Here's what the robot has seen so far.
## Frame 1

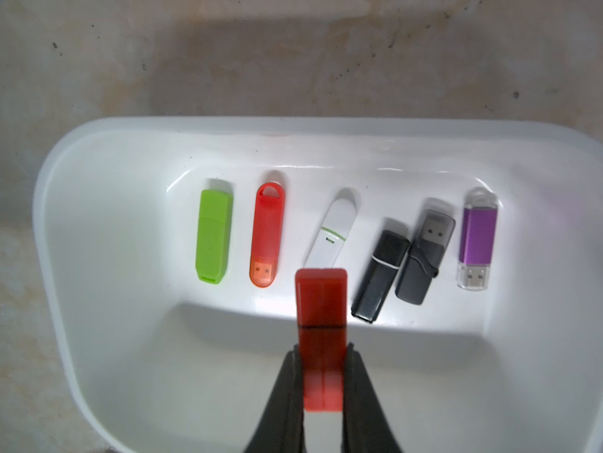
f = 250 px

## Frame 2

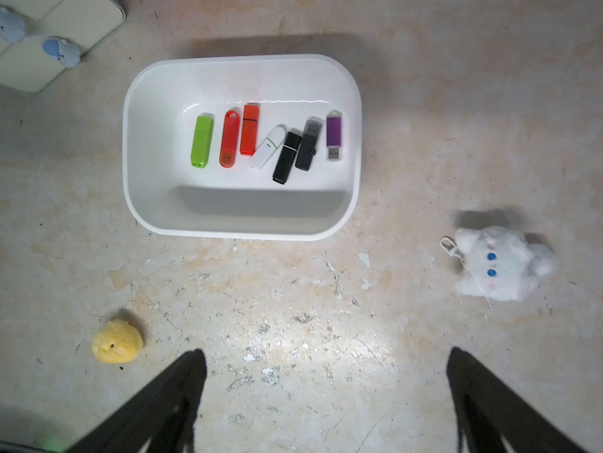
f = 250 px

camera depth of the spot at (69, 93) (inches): 14.2
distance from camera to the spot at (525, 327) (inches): 10.6
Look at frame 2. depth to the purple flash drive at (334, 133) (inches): 11.3
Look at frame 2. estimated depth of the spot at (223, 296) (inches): 13.1
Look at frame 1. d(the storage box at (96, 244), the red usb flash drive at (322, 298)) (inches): 4.6
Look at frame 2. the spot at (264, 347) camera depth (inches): 12.8
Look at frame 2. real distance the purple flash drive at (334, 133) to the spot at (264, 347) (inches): 10.1
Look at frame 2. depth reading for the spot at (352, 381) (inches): 12.1
